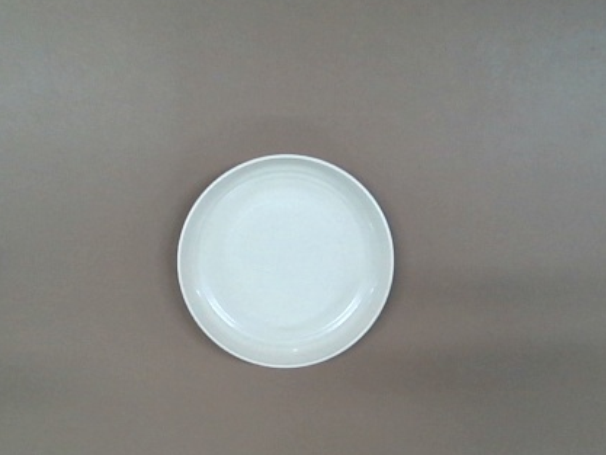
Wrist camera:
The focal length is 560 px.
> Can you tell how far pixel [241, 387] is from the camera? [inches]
21.6 inches
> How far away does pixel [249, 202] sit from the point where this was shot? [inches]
20.6 inches
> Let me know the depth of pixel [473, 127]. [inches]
21.0 inches
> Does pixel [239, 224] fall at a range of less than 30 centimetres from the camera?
no
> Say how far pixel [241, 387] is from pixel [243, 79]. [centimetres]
29.4 centimetres
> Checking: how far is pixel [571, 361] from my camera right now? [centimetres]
56.7 centimetres
